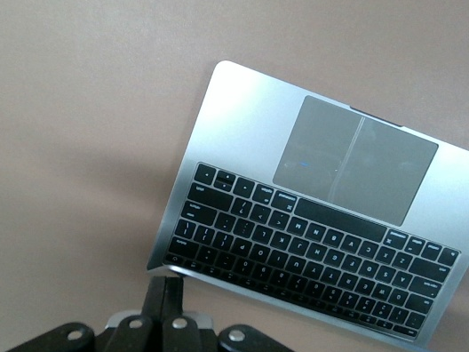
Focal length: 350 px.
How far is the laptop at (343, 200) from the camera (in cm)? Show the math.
True size ≈ 20.4 cm
Edge pixels: (308, 316), (370, 116)
Apparent size = sqrt((370 - 308)^2 + (316 - 116)^2) = 209 px
Distance from the camera = focal length * true size / apparent size = 350 * 20.4 / 209 = 34.2 cm
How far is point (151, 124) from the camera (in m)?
0.313
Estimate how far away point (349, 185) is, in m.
0.320
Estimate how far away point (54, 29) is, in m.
0.296
